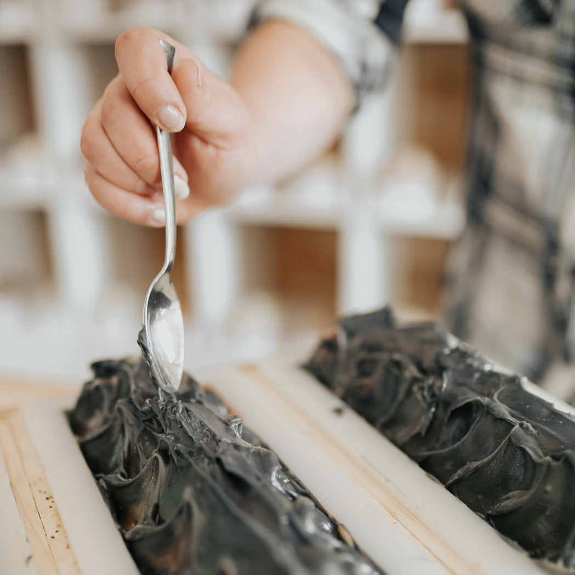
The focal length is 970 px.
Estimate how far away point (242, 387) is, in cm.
42.3
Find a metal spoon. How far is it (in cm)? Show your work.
Pixel: (161, 290)
Edge pixels: (164, 390), (166, 43)
Size in the image = √((166 - 164)² + (390 - 43)²) = 347 px
Actual size ≈ 13.5 cm
Depth = focal length × actual size / size in the image = 970 × 13.5 / 347 = 37.7 cm
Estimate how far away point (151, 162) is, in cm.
38.0
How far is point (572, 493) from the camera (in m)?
0.33
